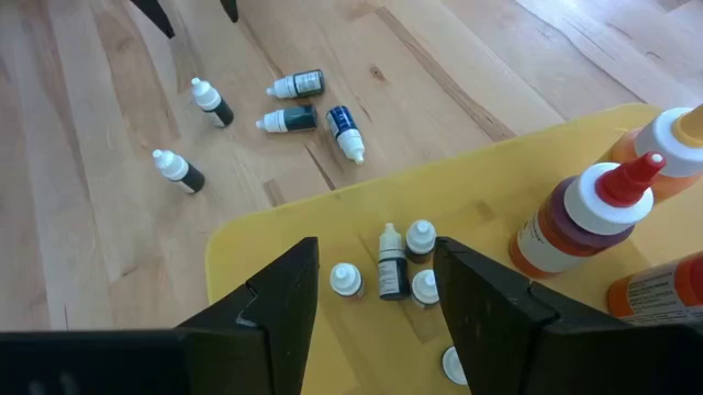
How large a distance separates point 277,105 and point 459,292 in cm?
25.2

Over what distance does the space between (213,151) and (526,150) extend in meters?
0.242

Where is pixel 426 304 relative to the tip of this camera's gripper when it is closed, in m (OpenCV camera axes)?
(0.034, 0.044, 0.095)

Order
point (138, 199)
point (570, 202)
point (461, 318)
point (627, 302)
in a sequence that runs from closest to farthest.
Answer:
point (461, 318)
point (570, 202)
point (627, 302)
point (138, 199)

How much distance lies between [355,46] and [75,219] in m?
0.276

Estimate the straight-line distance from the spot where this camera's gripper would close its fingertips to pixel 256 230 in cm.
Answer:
11.6

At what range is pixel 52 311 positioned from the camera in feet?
0.840

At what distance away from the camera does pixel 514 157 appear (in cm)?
25.5

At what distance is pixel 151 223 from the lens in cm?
27.5

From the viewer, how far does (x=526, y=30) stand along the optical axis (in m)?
0.301

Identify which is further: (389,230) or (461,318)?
(389,230)

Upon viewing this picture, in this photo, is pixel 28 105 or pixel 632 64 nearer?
pixel 632 64

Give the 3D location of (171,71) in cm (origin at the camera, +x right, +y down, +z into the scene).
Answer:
(-17.0, -11.8, 34.0)

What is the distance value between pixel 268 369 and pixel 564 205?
149mm

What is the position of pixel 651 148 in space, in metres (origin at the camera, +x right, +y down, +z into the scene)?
(0.129, -0.020, 0.151)

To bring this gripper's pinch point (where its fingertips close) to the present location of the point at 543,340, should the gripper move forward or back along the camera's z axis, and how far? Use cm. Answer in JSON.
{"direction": "back", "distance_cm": 4.9}

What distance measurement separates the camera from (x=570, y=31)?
0.295 meters

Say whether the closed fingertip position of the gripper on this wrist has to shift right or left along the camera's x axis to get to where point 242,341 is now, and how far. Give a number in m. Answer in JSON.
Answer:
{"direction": "left", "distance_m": 0.025}

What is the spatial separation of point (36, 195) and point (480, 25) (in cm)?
40.8

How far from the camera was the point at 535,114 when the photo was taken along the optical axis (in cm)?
26.8

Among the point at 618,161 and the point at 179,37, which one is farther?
the point at 179,37

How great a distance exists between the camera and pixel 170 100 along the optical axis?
32.5cm

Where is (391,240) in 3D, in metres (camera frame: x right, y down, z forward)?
(0.027, 0.029, 0.225)

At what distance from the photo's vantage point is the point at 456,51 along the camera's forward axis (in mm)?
302

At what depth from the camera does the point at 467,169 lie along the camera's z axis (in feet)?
0.844

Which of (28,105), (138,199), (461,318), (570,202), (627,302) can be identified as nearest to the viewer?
(461,318)

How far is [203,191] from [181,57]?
155 mm
